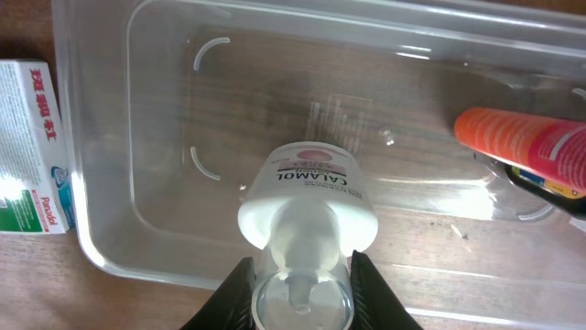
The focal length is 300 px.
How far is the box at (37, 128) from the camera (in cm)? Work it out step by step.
Actual span ≈ 12.2 cm
Edges: (37, 61), (37, 233)
Apparent span = 233 − 61 = 172 px
Distance = focal length × actual span ÷ apparent span = 300 × 12.2 ÷ 172 = 21.3 cm
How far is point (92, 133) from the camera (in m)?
0.129
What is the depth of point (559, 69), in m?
0.199
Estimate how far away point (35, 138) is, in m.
0.196
